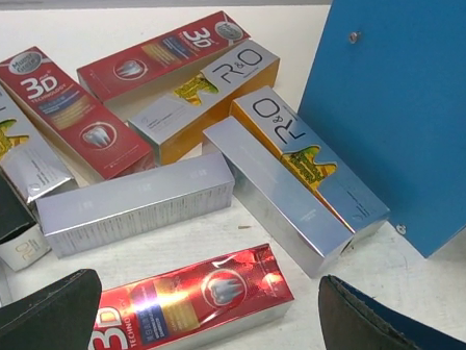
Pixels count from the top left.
Next: the black box at pixel <5, 223> or the red box at pixel <104, 150>, which is closer to the camera? -> the black box
Next: the silver toothpaste box at pixel <93, 216> or the red-and-silver box at pixel <130, 79>, which is closer to the camera? -> the silver toothpaste box
Tell me the width of the silver toothpaste box at pixel <93, 216> in the real world. (in metres) -> 0.053 meters
How long is the silver toothpaste box at pixel <93, 216> in reality? (in metres) -> 0.165 meters
